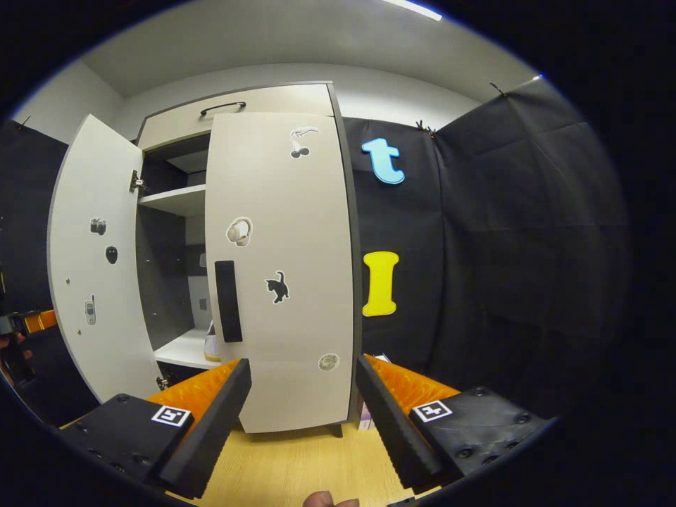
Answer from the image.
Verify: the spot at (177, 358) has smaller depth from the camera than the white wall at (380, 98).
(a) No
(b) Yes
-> b
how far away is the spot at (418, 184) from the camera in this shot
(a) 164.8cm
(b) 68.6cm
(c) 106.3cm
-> c
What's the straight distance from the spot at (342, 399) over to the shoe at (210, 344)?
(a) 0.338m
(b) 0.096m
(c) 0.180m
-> a
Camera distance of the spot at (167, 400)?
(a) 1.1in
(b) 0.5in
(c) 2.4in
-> c
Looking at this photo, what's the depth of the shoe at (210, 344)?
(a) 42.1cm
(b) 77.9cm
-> a
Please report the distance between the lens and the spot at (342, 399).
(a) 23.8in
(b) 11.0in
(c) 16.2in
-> c
